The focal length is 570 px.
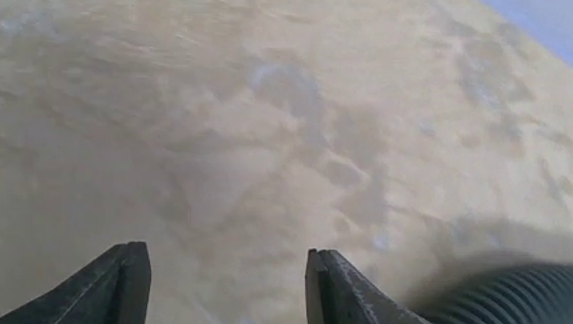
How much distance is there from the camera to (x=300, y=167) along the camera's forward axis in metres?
0.198

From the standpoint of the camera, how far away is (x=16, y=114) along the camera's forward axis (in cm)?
14.3

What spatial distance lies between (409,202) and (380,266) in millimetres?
30

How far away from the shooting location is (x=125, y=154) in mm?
161

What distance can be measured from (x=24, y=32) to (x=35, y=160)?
0.110 feet

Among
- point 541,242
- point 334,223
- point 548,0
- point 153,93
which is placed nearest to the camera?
point 153,93

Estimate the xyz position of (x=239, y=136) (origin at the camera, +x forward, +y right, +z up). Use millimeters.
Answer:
(184, -16, 8)

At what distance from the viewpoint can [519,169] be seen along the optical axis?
0.279m

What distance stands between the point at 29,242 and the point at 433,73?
0.173 metres

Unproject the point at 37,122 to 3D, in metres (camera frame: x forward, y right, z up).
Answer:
(0.147, -0.066, 0.010)

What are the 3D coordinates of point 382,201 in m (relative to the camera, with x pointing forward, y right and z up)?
(0.221, 0.036, -0.015)

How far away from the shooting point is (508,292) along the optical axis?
0.219 m

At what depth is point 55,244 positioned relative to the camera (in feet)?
0.485

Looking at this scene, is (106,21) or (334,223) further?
(334,223)

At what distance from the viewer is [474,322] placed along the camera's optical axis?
205 mm

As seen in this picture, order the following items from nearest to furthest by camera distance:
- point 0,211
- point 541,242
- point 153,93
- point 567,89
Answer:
1. point 0,211
2. point 153,93
3. point 541,242
4. point 567,89

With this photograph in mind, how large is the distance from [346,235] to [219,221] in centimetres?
5.3

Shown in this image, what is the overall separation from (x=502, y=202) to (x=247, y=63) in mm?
148

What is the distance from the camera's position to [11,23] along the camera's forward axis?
0.143 meters

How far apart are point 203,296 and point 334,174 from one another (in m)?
0.066

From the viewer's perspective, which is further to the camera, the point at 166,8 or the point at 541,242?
the point at 541,242

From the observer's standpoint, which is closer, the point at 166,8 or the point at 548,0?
the point at 166,8

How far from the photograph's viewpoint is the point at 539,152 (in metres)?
0.292
